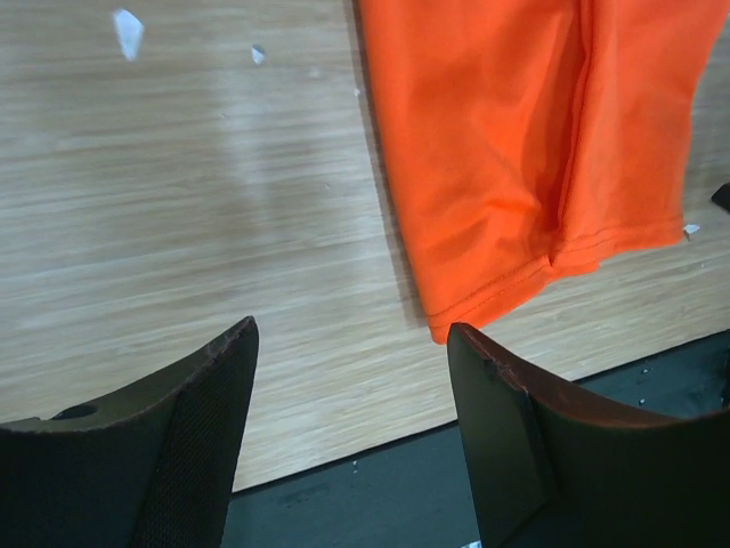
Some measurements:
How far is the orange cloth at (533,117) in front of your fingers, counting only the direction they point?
11.9 centimeters

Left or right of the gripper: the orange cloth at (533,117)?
right

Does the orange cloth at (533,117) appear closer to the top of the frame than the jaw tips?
yes

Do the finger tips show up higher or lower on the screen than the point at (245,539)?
higher

